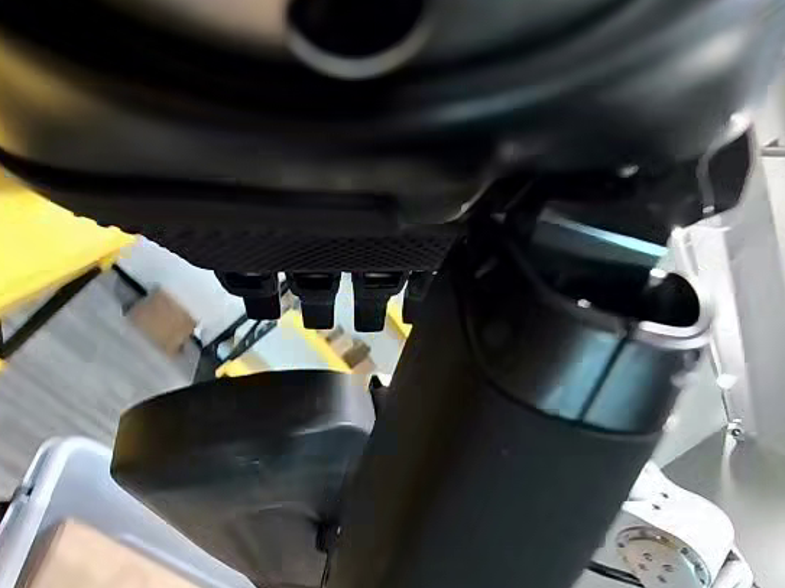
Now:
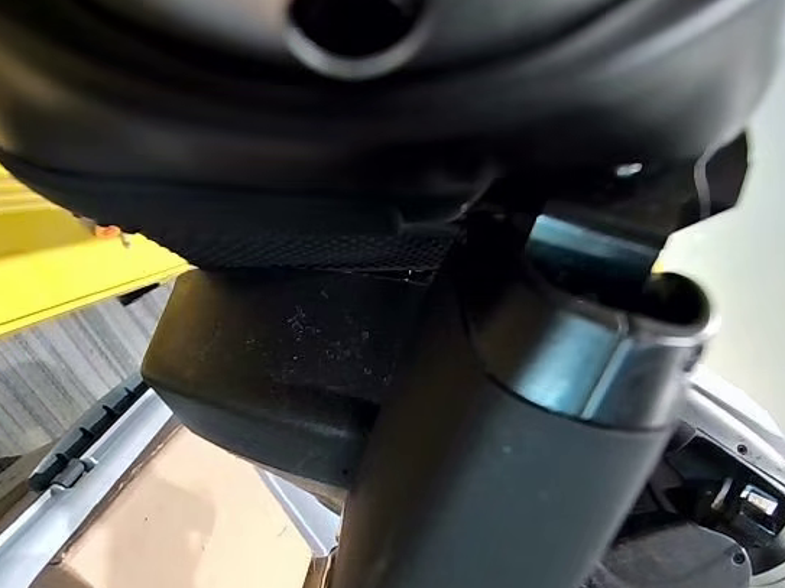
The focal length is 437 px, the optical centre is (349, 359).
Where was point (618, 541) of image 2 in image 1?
hidden
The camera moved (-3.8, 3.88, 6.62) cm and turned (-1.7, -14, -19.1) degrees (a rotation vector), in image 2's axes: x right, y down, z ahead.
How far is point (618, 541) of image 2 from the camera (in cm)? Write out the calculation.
In image 1: hidden, so can't triangulate
Estimated depth ≈ 17.2 cm
